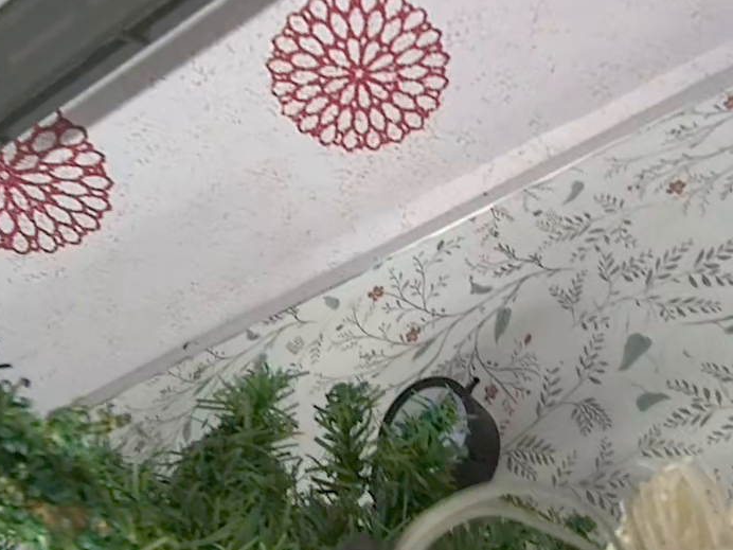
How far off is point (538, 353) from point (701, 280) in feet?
0.442

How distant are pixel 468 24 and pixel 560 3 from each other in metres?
0.084

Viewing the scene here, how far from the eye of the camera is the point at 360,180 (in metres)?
0.748

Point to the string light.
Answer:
(681,545)

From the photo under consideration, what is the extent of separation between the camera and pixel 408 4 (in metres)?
0.609

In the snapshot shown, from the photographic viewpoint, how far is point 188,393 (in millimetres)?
820

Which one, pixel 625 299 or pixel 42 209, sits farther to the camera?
pixel 42 209

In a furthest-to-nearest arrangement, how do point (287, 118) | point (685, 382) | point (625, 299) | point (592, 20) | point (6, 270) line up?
point (6, 270) → point (287, 118) → point (592, 20) → point (625, 299) → point (685, 382)

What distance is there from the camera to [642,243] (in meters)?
0.576

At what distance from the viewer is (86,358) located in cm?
93.2

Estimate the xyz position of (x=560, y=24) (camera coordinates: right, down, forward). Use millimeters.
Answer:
(179, -216, 624)

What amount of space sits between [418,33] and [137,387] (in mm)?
528

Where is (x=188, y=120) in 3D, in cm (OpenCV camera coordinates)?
(-17.4, -14.5, 68.8)

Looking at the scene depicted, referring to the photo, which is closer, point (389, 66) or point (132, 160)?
point (389, 66)

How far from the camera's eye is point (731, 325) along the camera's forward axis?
49.9 centimetres

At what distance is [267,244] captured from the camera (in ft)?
2.643

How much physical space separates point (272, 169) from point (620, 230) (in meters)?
0.348

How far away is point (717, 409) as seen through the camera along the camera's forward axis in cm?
47.7
